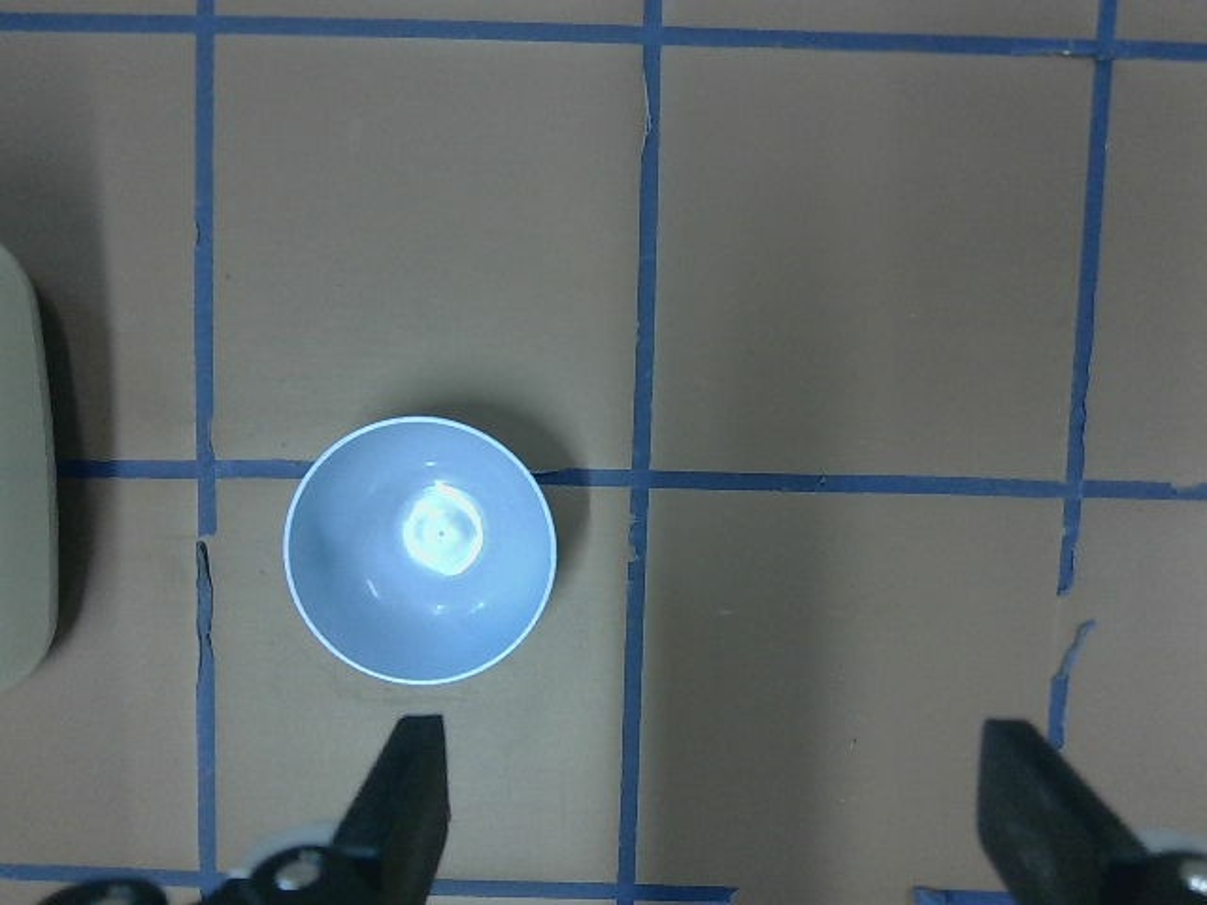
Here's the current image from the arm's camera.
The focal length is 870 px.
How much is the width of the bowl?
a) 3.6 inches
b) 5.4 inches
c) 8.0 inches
b
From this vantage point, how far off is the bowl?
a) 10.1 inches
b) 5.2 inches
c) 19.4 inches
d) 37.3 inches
c
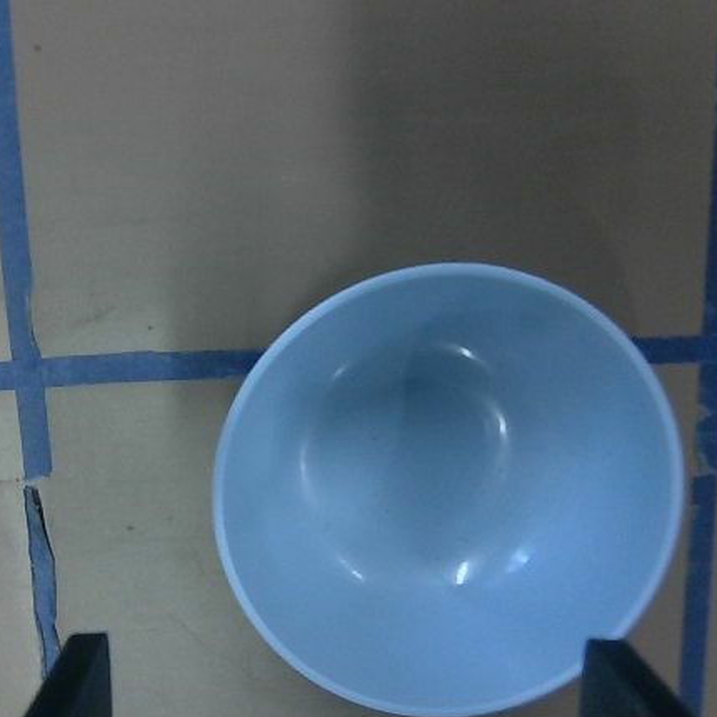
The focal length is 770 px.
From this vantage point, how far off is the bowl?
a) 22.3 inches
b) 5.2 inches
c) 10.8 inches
c
